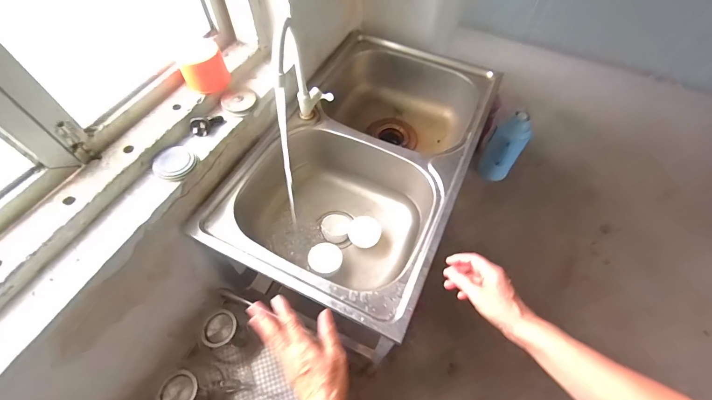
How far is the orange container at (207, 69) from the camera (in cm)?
70.8
